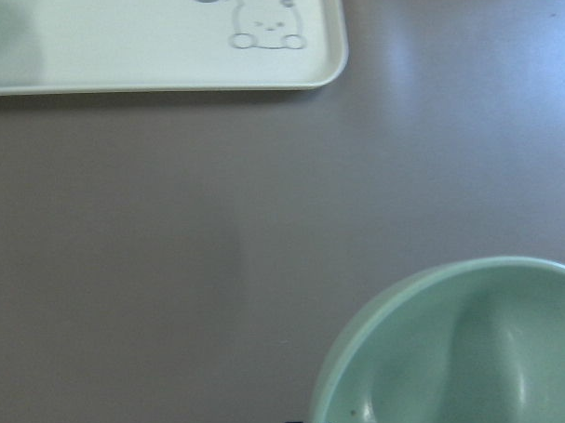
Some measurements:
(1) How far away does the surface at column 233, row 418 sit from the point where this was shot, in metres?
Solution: 0.275 m.
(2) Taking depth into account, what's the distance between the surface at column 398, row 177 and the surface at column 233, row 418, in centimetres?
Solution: 21.1 cm.
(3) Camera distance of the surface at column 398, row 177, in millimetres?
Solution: 338 mm.
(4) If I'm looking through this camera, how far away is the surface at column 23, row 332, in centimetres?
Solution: 24.6 cm.
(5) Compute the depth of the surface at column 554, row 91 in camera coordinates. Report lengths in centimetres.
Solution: 40.3 cm.
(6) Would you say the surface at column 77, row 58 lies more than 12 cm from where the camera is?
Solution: Yes.
